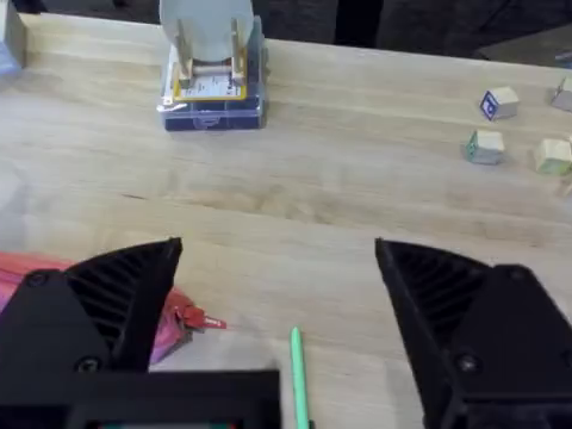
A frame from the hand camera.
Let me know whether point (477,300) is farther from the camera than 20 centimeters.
Nope.
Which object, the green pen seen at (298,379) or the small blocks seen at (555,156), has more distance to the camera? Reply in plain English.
The small blocks sits farther back.
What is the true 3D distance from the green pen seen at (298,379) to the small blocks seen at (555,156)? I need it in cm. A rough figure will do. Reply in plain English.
It's about 39 centimeters.
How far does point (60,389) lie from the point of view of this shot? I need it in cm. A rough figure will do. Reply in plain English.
About 10 centimeters.
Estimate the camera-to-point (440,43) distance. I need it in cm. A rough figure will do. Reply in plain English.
Roughly 207 centimeters from the viewpoint.
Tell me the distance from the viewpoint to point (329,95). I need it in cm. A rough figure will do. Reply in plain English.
Roughly 61 centimeters.
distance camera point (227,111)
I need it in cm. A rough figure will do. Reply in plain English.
Roughly 54 centimeters from the viewpoint.
